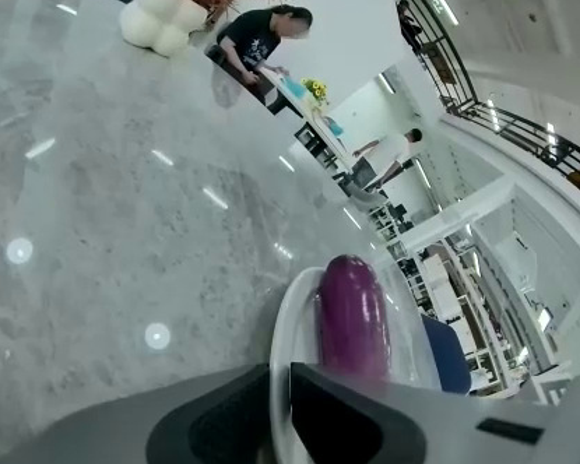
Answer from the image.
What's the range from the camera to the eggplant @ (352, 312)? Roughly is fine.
About 13 cm from the camera.

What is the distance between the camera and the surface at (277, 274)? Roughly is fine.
The surface at (277, 274) sits about 16 cm away.

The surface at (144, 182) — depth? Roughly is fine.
It's 11 cm away.

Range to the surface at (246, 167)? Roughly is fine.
Looks like 22 cm.

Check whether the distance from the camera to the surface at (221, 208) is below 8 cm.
no

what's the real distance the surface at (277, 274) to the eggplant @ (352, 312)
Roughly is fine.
roughly 6 cm

